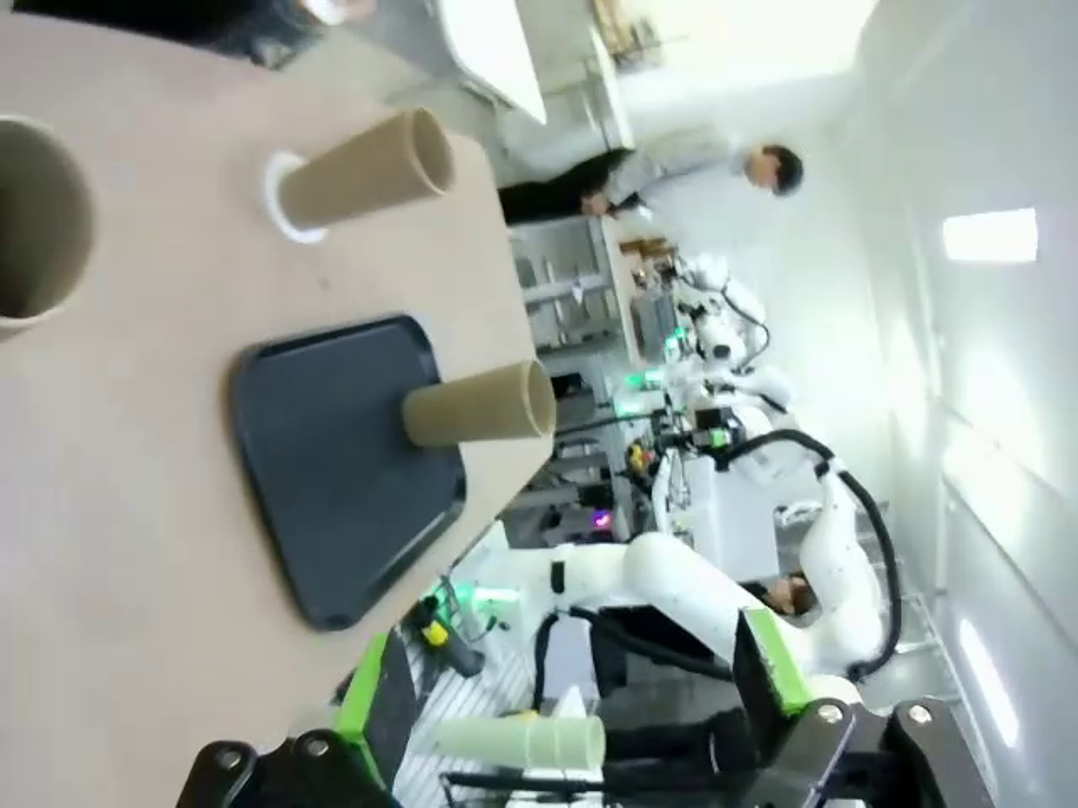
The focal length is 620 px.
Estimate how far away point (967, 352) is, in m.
2.71
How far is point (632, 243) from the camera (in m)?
2.46
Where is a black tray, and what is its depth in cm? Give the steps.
Location: (354, 500)
Opposite edges: (318, 333), (387, 590)
Apparent size = sqrt((387 - 318)^2 + (590 - 333)^2) = 266 px
Real size: about 26.3 cm
Distance = focal length * real size / apparent size = 620 * 26.3 / 266 = 61.3 cm
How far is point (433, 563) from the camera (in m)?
0.70
